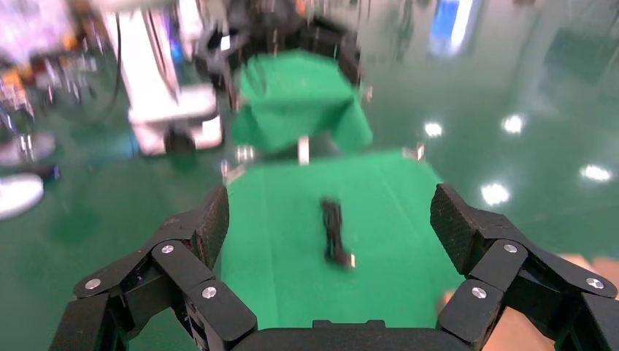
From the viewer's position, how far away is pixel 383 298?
1.955 ft

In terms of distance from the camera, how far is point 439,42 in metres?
3.41

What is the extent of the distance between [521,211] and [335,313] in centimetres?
137.6

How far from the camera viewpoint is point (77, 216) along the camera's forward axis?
164.7 centimetres

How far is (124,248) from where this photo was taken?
4.882ft

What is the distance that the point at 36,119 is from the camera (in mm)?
2451

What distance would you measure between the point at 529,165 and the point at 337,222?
1625 mm

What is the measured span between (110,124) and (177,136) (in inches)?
30.91

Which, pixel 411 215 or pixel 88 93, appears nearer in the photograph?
pixel 411 215

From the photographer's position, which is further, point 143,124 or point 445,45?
point 445,45

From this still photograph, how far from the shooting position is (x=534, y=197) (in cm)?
161.3

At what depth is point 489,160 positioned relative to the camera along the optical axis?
1.85 meters

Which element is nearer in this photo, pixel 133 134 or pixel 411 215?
pixel 411 215

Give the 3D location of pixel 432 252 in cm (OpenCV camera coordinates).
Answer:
(25.7, 15.6, 67.4)

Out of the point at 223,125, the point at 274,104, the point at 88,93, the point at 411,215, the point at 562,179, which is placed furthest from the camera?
the point at 88,93

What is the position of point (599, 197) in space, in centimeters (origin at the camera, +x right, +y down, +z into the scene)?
(147.0, 9.5, 160.9)

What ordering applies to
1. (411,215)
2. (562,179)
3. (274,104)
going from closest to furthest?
(411,215)
(274,104)
(562,179)

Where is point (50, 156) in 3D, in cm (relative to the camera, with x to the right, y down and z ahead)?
(-171.8, -14.6, 206.9)

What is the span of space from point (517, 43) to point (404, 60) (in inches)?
53.43

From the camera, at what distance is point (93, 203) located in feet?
5.64

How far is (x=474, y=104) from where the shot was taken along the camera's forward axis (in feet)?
7.79

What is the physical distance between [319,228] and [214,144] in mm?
1592

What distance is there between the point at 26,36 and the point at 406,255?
3.95 m
